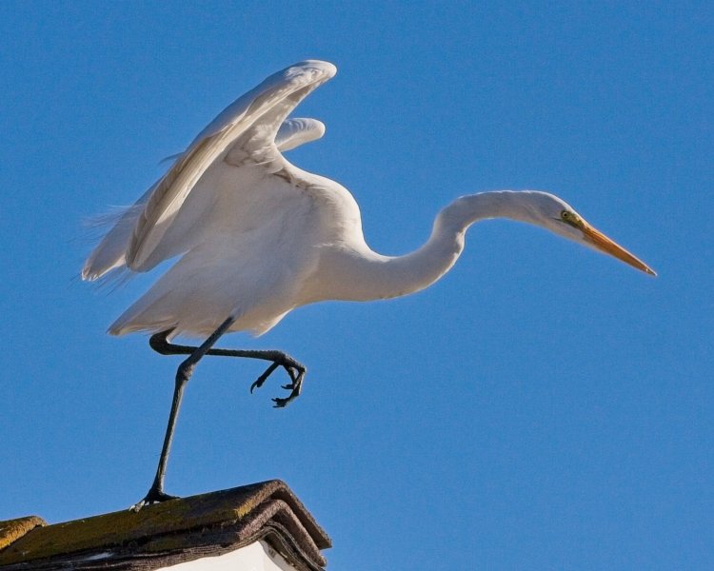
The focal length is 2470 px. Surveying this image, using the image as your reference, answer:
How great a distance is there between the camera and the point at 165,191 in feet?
46.0

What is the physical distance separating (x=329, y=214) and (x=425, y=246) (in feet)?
2.72

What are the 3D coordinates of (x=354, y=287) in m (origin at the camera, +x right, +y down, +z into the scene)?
(-0.02, 0.02, 16.36)

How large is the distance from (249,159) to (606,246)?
11.9ft

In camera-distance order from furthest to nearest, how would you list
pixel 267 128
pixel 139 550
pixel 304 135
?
1. pixel 304 135
2. pixel 267 128
3. pixel 139 550

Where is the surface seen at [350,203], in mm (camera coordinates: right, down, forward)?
(-41, -545, 16359)

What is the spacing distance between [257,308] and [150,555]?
643 centimetres

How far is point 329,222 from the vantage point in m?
16.0

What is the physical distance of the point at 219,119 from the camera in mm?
13609

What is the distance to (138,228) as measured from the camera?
48.1 ft

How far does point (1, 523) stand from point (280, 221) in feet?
18.4

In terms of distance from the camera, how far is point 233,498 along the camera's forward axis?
985cm

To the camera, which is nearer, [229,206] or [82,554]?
[82,554]

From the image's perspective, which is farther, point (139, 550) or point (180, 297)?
point (180, 297)

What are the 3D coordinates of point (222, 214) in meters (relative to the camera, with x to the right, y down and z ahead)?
(-0.87, -0.46, 15.93)

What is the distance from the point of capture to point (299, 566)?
1073cm

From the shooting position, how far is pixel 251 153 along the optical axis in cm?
1515

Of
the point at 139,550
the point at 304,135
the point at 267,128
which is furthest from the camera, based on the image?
the point at 304,135

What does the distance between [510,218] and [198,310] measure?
2.62 metres

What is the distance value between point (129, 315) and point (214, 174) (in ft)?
3.70

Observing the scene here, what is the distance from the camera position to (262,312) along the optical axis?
15.6m

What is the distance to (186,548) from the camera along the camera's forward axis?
927cm
